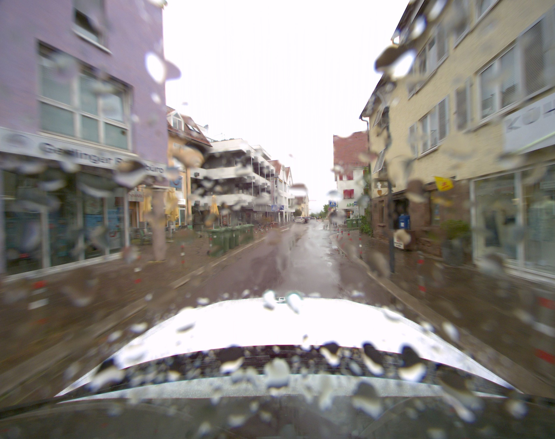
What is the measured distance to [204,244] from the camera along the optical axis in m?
12.1

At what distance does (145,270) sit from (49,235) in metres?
2.54

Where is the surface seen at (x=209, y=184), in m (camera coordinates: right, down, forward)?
(-10.21, -4.74, 29.43)

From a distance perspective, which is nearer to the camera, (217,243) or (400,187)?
(217,243)

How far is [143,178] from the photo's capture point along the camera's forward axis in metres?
6.90

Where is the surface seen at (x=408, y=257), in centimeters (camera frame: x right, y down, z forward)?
(503, 156, 825)

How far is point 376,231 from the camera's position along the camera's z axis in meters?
13.3

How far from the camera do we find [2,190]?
14.4 ft

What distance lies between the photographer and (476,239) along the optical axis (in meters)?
5.86

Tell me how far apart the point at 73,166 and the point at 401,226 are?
11847mm

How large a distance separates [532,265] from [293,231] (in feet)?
61.2

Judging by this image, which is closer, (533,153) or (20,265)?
(533,153)

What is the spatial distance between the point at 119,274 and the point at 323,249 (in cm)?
772

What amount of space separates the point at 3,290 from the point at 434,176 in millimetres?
11070

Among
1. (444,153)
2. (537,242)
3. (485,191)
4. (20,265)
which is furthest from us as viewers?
(444,153)

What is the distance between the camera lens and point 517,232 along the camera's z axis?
15.1 ft

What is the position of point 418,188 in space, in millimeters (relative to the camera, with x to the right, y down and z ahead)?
(5525, -1168, 8349)

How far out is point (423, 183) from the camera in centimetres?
810

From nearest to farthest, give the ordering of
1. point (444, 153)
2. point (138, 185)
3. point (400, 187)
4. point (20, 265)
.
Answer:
point (20, 265), point (444, 153), point (138, 185), point (400, 187)

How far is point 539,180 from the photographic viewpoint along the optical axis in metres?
5.71

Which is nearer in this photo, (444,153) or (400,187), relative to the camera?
(444,153)

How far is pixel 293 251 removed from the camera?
9.47 metres

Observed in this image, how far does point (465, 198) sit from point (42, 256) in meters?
12.0
